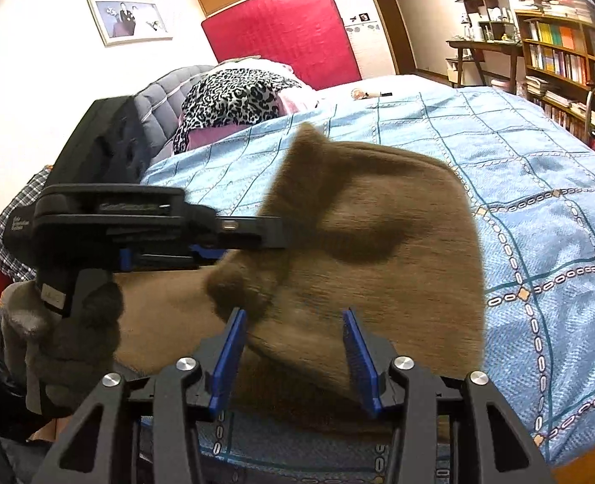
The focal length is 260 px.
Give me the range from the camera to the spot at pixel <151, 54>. 5.4 feet
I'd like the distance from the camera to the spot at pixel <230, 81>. 4.0 feet
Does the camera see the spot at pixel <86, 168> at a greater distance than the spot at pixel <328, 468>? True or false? False
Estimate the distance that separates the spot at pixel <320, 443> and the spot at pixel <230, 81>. 5.0 feet
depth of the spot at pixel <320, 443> 0.5 feet
